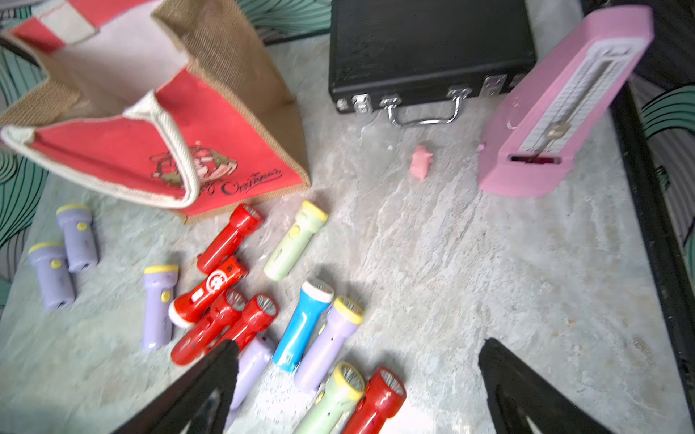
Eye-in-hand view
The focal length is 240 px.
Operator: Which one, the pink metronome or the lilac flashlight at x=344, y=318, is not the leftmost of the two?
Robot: the pink metronome
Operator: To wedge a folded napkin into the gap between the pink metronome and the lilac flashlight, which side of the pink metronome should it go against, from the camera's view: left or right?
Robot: left
